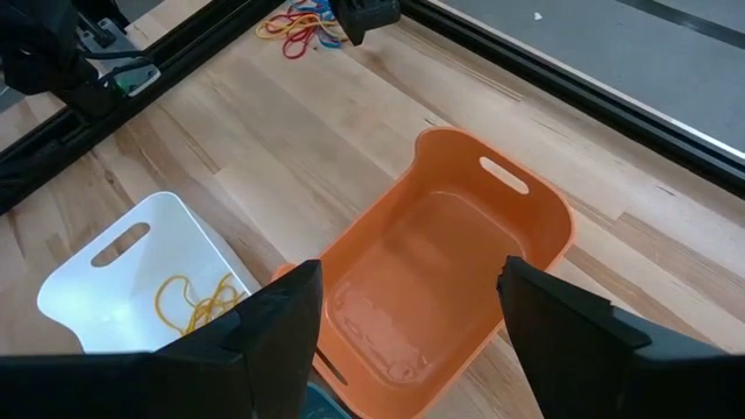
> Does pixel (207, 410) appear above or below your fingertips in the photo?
In the photo, pixel (207, 410) is below the fingertips.
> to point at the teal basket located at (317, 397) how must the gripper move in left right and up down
56 mm to the left and 164 mm down, roughly.
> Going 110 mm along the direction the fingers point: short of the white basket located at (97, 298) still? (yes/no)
yes
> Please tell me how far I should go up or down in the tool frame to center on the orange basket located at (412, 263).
For the arm to point straight at the orange basket located at (412, 263), its up/down shift in the gripper's own frame is 113 mm down.
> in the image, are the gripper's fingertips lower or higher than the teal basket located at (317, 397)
The gripper's fingertips are higher in the image.
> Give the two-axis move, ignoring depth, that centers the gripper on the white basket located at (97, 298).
275 mm to the left and 144 mm down in the gripper's own frame.
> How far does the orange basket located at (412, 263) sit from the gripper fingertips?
roughly 243 mm
